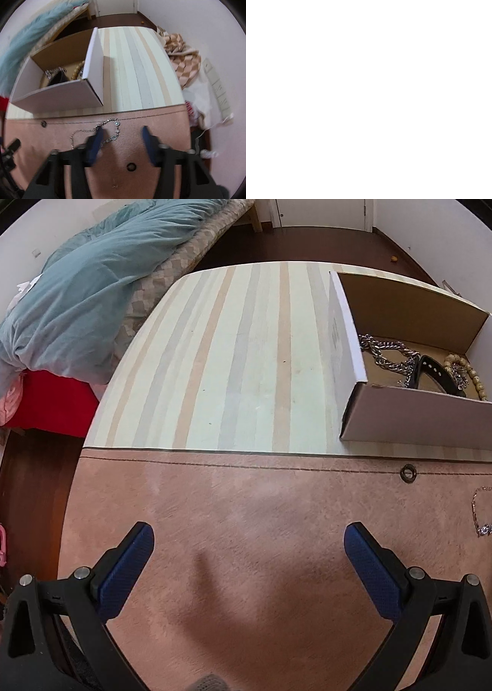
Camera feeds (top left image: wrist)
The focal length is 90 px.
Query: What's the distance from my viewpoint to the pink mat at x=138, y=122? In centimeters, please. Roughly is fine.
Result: 13 centimeters
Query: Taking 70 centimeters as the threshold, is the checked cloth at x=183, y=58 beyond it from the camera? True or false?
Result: false
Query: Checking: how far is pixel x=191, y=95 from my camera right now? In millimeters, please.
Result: 429 millimeters
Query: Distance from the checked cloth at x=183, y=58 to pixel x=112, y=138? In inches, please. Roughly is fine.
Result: 25 inches
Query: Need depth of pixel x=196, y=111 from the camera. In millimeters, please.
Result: 382 millimeters
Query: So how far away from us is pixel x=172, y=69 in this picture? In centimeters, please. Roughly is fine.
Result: 16 centimeters
